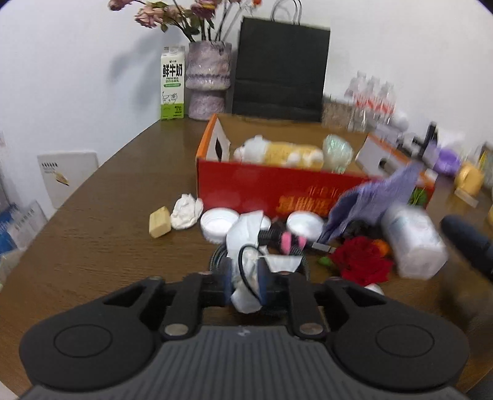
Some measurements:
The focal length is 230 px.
1. Which way in the image should the beige block at (x=159, y=221) be dragged so it ends up nearer the yellow plush toy, right or left?
Right.
2. To widen the gap between the yellow plush toy and the beige block at (x=159, y=221), which way in the picture should the yellow plush toy be slid, right or left?
Right.
